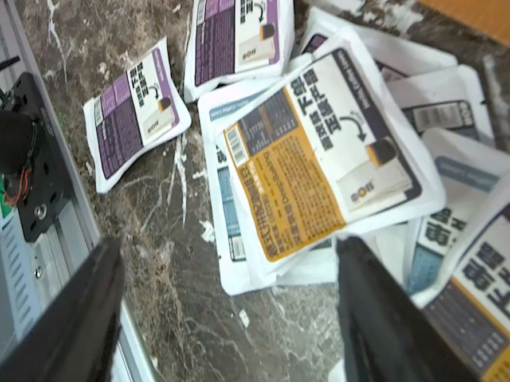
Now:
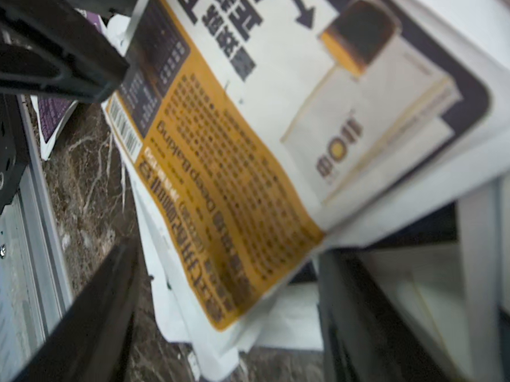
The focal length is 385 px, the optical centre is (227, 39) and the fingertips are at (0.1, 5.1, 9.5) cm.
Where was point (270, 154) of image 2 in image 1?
[329, 186]
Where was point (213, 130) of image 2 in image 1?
[300, 166]
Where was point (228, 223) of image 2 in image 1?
[294, 210]
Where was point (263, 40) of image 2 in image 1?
[339, 137]
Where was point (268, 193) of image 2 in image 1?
[322, 201]
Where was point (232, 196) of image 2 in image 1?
[300, 198]
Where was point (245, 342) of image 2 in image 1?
[282, 270]
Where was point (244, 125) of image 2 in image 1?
[320, 169]
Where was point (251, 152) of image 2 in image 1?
[319, 182]
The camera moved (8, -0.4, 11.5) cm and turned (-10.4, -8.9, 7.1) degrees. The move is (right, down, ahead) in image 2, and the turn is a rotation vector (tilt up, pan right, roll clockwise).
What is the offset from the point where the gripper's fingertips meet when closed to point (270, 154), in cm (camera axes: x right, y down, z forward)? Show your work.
Match in image 1: (329, 186)
Lens distortion: small
Corrected for the turn = (329, 186) rotated by (10.4, 8.9, -7.1) degrees = (403, 99)
Shift in x = 403 - 270 = 133 px
Pixels from centre = 403 - 227 = 176 px
Depth = (focal length * move right - pixels from centre * move ahead) / shift = (385 * 8 - 176 * 11.5) / 133 = (3080 - 2024) / 133 = 1056 / 133 = 7.9 cm
Right of the camera ≈ 0.9 cm
Down from the camera ≈ 2.2 cm
From the fingertips = (right, down, depth) - fingertips = (0.9, 2.2, 7.9) - (0.1, 5.1, 9.5) = (0.8, -2.9, -1.6) cm
Between the fingers? no
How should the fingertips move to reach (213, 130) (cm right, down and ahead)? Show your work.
Match in image 1: (300, 166)
Lens distortion: small
Corrected for the turn = (300, 166) rotated by (10.4, 8.9, -7.1) degrees = (371, 82)
Shift in x = 371 - 213 = 158 px
Pixels from centre = 371 - 227 = 144 px
Depth = (focal length * move right - pixels from centre * move ahead) / shift = (385 * 8 - 144 * 11.5) / 158 = (3080 - 1656) / 158 = 1424 / 158 = 9.0 cm
Right of the camera = (x - centre x) * depth / focal length = (213 - 227) * 9.0 / 385 = -0.3 cm
Down from the camera = (y - centre y) * depth / focal length = (130 - 39) * 9.0 / 385 = 2.1 cm
From the fingertips = (right, down, depth) - fingertips = (-0.3, 2.1, 9.0) - (0.1, 5.1, 9.5) = (-0.4, -3.0, -0.5) cm
Between the fingers? no
